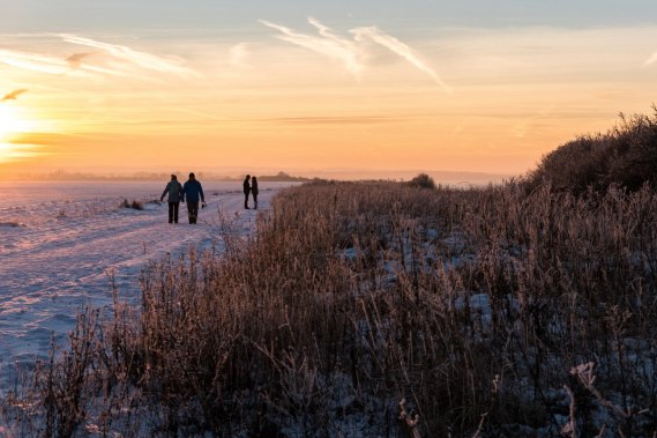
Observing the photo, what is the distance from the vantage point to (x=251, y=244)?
9.75 metres

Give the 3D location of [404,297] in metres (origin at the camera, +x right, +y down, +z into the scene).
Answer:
(0.64, 0.66, 5.19)

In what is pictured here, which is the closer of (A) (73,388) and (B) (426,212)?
(A) (73,388)

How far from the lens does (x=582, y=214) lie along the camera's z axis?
1021 cm

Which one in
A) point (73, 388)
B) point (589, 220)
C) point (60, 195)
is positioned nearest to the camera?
point (73, 388)

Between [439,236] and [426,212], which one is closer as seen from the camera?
[439,236]

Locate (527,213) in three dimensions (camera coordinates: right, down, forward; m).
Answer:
(3.14, -0.09, 9.71)

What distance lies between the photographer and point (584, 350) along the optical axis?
456cm

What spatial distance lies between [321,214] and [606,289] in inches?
280

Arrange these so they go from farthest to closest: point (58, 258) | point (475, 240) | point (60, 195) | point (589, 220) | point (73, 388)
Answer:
point (60, 195) → point (58, 258) → point (475, 240) → point (589, 220) → point (73, 388)

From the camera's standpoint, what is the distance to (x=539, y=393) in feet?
13.3

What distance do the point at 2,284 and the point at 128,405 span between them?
21.7 feet

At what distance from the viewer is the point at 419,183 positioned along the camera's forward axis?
4329cm

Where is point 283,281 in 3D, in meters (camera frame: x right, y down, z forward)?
(-0.51, 0.71, 6.96)

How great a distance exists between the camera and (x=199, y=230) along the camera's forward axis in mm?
18889

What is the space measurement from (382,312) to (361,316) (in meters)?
0.27

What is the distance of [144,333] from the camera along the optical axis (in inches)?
205

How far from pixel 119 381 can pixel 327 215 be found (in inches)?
376

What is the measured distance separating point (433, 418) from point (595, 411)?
3.71 ft

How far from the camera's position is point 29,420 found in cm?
370

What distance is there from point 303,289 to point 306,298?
13 cm

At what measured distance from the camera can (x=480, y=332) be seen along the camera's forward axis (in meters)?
4.79

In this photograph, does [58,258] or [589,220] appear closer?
[589,220]
